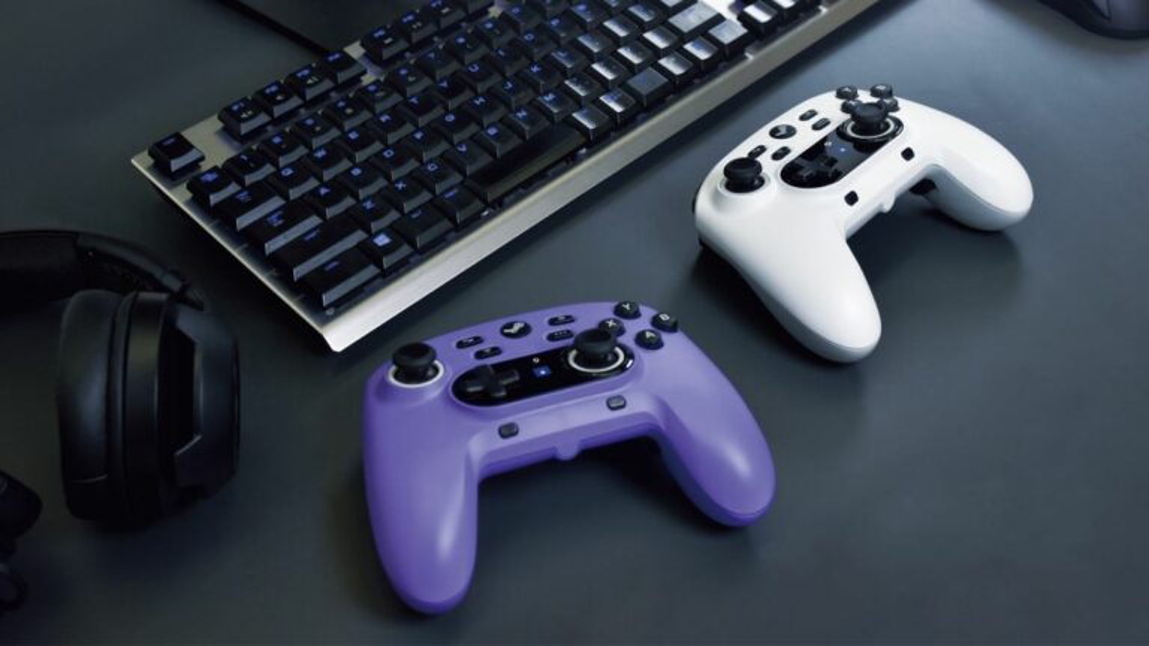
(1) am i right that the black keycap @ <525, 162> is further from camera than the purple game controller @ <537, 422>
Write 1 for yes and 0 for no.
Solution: 1
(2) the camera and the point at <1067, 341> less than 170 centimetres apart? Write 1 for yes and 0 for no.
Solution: 1
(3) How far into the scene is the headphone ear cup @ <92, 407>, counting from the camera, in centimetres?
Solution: 69.5 centimetres
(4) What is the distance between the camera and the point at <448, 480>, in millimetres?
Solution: 725 millimetres
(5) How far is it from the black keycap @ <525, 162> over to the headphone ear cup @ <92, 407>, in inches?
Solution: 10.4 inches
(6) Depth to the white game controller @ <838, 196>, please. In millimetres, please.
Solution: 833 millimetres
